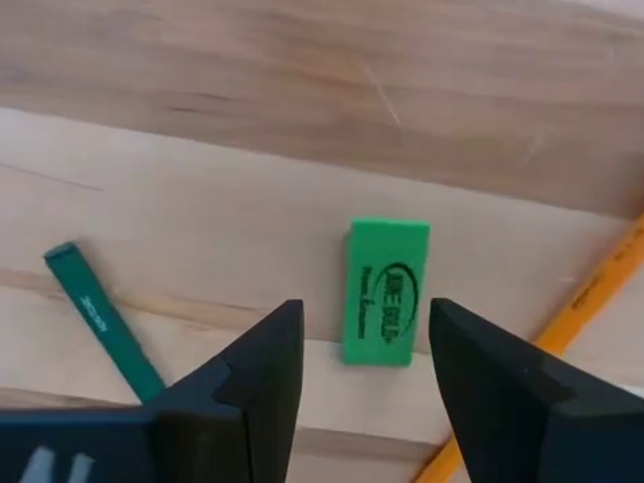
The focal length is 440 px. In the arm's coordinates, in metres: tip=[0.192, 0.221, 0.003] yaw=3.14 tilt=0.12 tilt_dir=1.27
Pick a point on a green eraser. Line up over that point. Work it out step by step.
Green eraser: pixel (384, 291)
Where the gripper would land: (372, 298)
Offset right in the picture ≈ 0.003 m
Offset up in the picture ≈ 0.002 m
Picture right, in the arm's axes = (cos(yaw), sin(yaw)) = (cos(3.14), sin(3.14)) = (-1.000, 0.002)
Picture up, in the arm's axes = (-sin(yaw), cos(yaw)) = (-0.002, -1.000)
Move = offset right * picture right + offset up * picture up = 0.003 * (-1.000, 0.002) + 0.002 * (-0.002, -1.000) = (-0.003, -0.002) m
New position = tip + move = (0.192, 0.221) + (-0.003, -0.002) = (0.189, 0.219) m
Length of the move = sqrt((-0.003)^2 + (-0.002)^2) = 0.004 m
Lined up before the move (within 0.02 m)? 0.004 < 0.02, so yes
